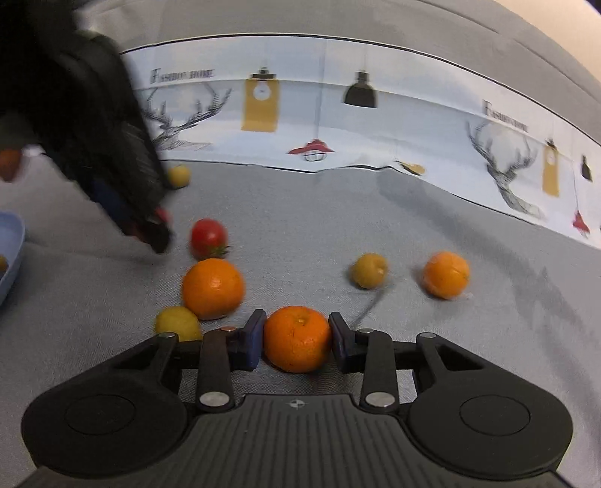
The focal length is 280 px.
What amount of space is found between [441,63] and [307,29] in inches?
9.26

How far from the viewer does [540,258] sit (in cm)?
24.6

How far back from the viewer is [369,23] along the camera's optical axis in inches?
13.53

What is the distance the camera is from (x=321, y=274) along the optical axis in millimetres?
198

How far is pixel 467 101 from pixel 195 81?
483 millimetres

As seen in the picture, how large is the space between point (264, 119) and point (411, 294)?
0.381 m

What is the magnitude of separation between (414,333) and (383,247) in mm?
90

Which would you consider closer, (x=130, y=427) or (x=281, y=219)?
(x=130, y=427)

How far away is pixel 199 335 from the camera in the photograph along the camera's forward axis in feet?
0.449

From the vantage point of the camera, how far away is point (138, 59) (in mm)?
377

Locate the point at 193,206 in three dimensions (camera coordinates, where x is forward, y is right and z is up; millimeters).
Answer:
(250, -99, 44)

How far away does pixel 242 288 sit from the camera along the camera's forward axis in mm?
157

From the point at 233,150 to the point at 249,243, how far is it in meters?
0.221

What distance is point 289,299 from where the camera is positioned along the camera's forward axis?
0.580 ft

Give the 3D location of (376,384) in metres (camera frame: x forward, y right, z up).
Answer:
(0.064, 0.020, -0.034)

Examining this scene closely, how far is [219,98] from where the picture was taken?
422 millimetres

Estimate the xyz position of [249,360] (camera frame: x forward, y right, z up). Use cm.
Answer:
(9.4, -1.7, -3.8)

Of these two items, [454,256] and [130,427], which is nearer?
[130,427]

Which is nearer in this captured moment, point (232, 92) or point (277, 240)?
point (277, 240)

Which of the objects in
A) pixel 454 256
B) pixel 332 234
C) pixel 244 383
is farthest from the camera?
pixel 332 234

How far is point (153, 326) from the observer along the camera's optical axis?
14.6 centimetres

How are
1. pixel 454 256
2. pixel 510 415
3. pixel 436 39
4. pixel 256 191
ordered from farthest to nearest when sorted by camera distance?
pixel 436 39, pixel 256 191, pixel 454 256, pixel 510 415

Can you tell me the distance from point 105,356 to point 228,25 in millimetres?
510
